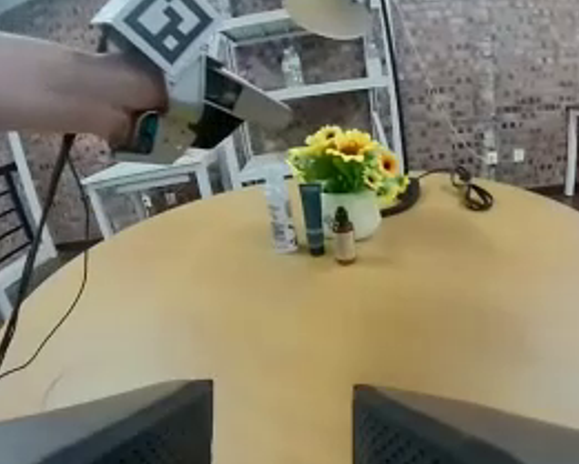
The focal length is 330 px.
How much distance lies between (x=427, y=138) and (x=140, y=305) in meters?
2.41

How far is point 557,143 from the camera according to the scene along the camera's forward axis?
88.20 inches

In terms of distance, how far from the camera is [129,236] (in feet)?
2.45

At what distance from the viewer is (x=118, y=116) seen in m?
0.25

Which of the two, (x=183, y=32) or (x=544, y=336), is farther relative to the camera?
(x=544, y=336)

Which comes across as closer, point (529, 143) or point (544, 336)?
point (544, 336)

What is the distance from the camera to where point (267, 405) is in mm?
270

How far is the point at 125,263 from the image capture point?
0.60 meters

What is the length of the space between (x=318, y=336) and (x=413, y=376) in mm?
108

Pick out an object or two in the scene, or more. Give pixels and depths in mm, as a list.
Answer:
- white bottle (280, 214): 513 mm
- brown bottle (342, 236): 454 mm

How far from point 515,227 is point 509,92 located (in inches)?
92.98

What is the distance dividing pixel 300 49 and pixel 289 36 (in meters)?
0.12

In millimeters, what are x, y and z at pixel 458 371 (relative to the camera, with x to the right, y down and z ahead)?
(147, 123, 264)

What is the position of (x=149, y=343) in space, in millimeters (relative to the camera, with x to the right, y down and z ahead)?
(-165, 132, 370)

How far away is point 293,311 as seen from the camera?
0.39 metres

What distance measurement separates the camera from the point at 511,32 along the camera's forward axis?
1979 mm

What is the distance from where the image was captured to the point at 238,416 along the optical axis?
0.26 meters

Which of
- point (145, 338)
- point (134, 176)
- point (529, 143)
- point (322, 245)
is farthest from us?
point (529, 143)
